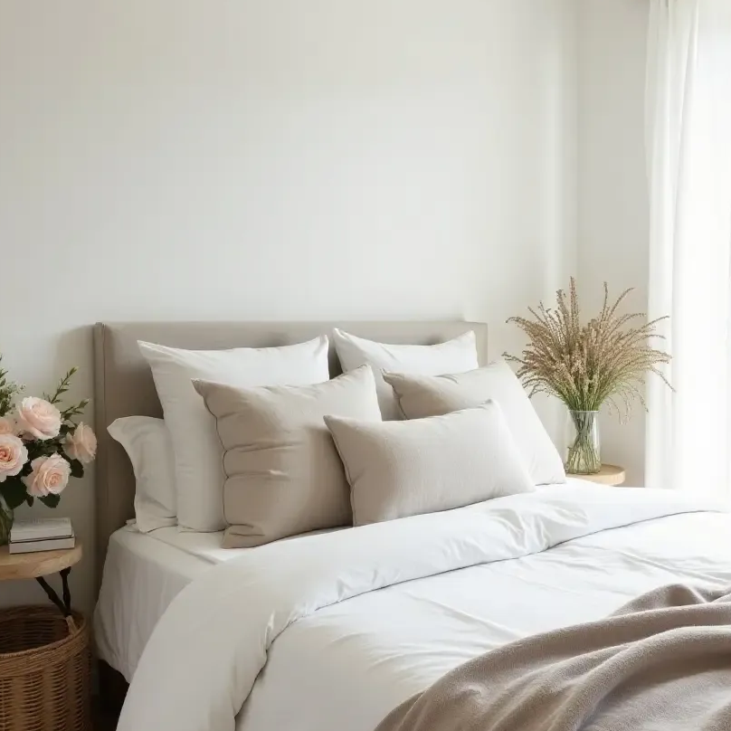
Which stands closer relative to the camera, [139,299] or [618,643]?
[618,643]

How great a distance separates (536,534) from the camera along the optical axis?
2.40 meters

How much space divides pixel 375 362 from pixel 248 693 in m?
1.49

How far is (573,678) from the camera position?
1453mm

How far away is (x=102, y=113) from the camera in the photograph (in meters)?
2.89

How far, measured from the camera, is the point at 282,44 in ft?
10.8

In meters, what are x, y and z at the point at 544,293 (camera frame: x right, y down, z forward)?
(0.80, -0.32, 4.23)

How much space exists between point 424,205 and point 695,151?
1.11 metres

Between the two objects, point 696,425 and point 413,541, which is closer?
point 413,541

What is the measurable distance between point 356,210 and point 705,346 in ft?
4.94

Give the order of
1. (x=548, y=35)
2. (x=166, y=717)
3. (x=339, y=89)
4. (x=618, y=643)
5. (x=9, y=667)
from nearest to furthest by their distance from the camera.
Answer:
(x=618, y=643)
(x=166, y=717)
(x=9, y=667)
(x=339, y=89)
(x=548, y=35)

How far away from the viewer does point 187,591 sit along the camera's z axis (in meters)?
2.12

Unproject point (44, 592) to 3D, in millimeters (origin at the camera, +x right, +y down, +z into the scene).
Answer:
(-958, 678, 2838)

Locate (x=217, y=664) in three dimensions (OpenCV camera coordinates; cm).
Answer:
(-30, 60, 189)

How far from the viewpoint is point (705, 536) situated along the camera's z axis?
8.22ft

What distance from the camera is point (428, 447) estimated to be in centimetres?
260

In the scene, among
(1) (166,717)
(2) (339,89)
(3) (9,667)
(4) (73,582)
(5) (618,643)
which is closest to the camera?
(5) (618,643)

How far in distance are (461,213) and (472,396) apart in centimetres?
111

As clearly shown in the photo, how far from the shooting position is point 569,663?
4.89ft

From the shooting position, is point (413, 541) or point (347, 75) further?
point (347, 75)

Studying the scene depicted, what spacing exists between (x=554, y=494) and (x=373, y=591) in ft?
2.73

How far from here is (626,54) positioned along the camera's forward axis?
408 centimetres

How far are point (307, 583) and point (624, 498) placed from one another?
116cm
